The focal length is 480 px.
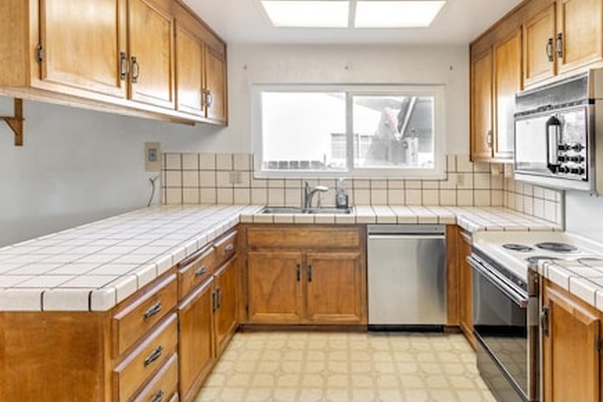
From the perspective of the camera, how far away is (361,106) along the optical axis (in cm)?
399

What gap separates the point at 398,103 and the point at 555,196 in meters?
1.56

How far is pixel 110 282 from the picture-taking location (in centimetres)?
160

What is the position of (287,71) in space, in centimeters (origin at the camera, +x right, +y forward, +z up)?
(-11, 395, 105)

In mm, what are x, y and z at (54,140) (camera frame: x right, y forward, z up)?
(-1986, 4048, 485)

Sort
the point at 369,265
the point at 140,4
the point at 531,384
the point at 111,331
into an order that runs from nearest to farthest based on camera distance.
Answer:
the point at 111,331 < the point at 531,384 < the point at 140,4 < the point at 369,265

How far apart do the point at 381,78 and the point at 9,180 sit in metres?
3.17

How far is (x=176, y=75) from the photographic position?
2910 millimetres

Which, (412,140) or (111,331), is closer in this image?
(111,331)

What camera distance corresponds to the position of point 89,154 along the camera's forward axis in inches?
159

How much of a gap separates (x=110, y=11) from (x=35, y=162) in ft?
7.92

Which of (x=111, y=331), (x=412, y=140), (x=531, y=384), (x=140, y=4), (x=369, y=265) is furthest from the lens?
(x=412, y=140)

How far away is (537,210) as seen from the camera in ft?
10.4

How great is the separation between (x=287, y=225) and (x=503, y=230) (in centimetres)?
146

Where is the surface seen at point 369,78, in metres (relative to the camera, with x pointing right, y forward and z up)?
(0.56, 3.90, 1.00)

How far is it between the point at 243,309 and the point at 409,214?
1.38m

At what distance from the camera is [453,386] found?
101 inches

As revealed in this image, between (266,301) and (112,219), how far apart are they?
1.17 metres

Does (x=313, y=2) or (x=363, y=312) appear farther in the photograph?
(x=363, y=312)

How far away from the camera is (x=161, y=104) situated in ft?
8.91

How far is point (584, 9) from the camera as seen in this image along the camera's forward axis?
209cm

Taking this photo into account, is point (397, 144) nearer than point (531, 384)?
No

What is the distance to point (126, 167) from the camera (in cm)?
403
